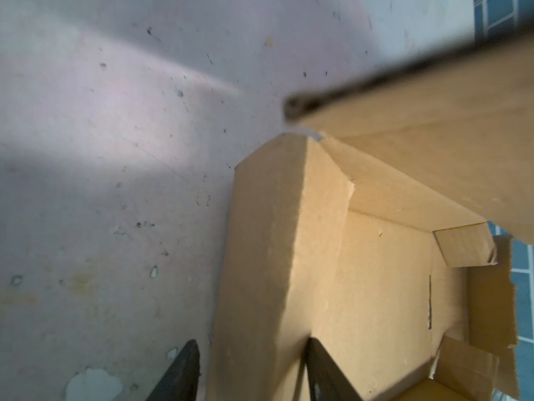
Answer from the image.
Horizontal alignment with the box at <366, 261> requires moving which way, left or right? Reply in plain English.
Relative to the end effector, the box at <366, 261> falls on the right.
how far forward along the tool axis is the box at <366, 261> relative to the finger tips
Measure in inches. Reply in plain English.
Measured along the approach axis, the fingertips are short of the box at <366, 261> by 3.5 inches.
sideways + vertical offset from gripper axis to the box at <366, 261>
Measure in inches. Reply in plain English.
The sideways and vertical offset from the gripper's axis to the box at <366, 261> is 3.9 inches to the right and 1.0 inches down.
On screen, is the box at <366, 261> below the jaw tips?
No.
